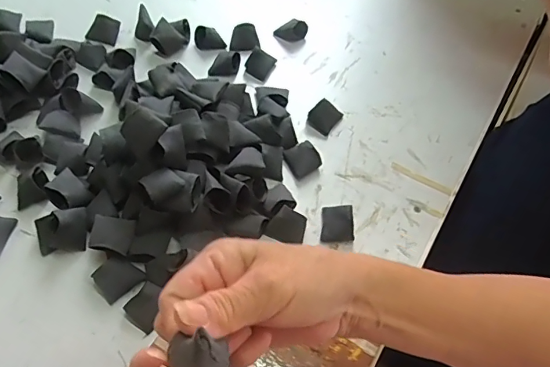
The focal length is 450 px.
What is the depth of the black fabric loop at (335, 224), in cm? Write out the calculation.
Edges: (337, 205), (337, 243)
Real size ≈ 4.2 cm
Size in pixels = 243 − 205 = 38 px
Distance = focal length × real size ÷ size in pixels = 450 × 4.2 ÷ 38 = 49.7 cm
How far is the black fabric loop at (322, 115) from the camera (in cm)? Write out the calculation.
Edges: (334, 105), (313, 129)
Real size ≈ 4.1 cm
Size in pixels = √((334 − 313)² + (129 − 105)²) = 32 px
Distance = focal length × real size ÷ size in pixels = 450 × 4.1 ÷ 32 = 57.7 cm
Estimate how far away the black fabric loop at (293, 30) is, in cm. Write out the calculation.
Edges: (273, 31), (308, 31)
Real size ≈ 5.0 cm
Size in pixels = 308 − 273 = 35 px
Distance = focal length × real size ÷ size in pixels = 450 × 5.0 ÷ 35 = 64.3 cm
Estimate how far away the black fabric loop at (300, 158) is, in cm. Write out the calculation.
Edges: (294, 145), (311, 174)
Real size ≈ 4.0 cm
Size in pixels = √((311 − 294)² + (174 − 145)²) = 34 px
Distance = focal length × real size ÷ size in pixels = 450 × 4.0 ÷ 34 = 52.9 cm
